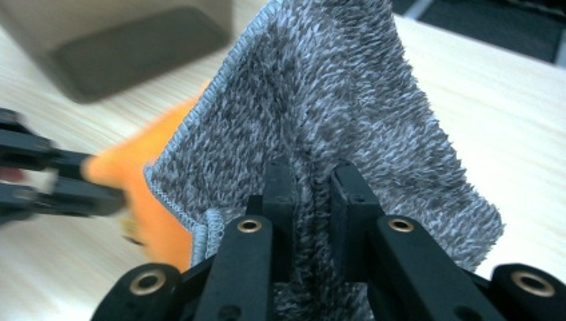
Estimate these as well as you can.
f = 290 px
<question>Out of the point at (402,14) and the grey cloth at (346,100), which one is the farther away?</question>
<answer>point at (402,14)</answer>
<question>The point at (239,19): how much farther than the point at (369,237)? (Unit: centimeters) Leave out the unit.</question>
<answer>32.2</answer>
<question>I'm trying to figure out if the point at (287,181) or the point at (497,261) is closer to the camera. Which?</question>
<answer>point at (287,181)</answer>
